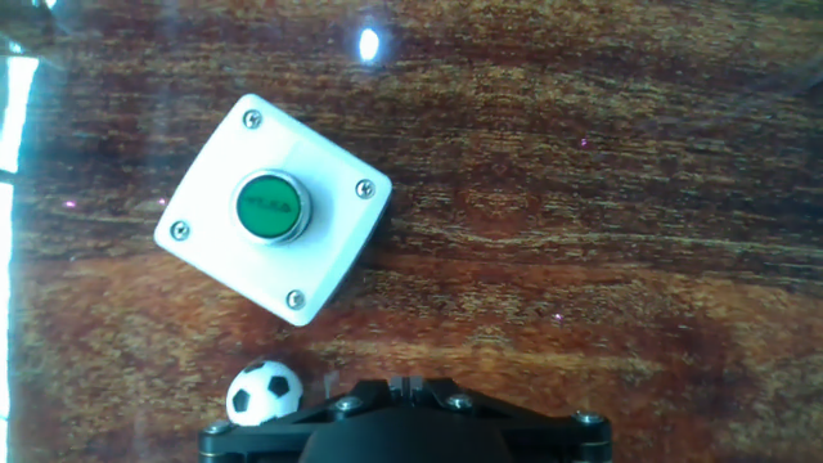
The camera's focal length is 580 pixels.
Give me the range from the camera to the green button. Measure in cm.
21.9
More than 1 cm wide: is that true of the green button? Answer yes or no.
yes
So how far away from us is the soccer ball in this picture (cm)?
26.6
